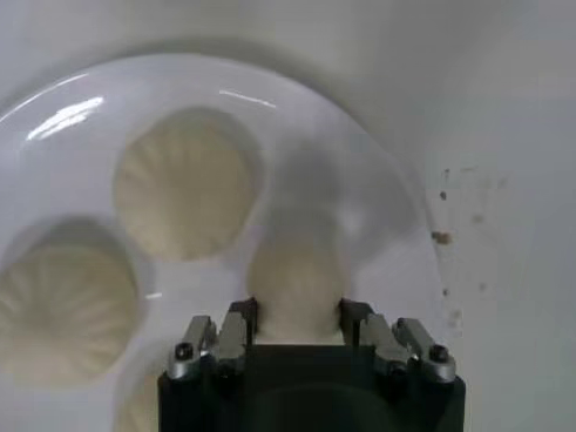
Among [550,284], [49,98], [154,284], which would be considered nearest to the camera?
[49,98]

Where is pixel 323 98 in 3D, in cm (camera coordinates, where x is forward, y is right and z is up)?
(24.2, 2.2, 7.4)

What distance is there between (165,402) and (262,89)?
0.179m

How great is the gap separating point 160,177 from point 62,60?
9.9 centimetres

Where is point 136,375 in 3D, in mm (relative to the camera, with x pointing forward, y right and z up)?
(260, -104, -109)

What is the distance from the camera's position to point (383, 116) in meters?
0.271

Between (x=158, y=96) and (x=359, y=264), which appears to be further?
(x=359, y=264)

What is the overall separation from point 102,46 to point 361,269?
0.735 feet

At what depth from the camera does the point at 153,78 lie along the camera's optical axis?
22.6cm

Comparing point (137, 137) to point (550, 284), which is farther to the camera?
point (550, 284)

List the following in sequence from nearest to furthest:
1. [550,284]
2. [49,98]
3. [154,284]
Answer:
[49,98] → [154,284] → [550,284]

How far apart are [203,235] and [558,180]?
0.264 meters

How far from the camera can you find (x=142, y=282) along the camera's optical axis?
0.845ft

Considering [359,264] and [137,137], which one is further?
[359,264]

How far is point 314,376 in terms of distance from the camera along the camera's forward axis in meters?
0.145

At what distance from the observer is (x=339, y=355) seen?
157 millimetres

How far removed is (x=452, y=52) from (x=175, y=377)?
0.904 ft

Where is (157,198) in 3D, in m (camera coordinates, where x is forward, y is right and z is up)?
(0.225, -0.077, 0.010)

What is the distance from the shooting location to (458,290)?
0.280m

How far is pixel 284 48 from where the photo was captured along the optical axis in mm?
261

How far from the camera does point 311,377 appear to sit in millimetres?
144

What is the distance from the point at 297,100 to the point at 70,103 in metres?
0.134

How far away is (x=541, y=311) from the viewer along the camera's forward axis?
289 millimetres
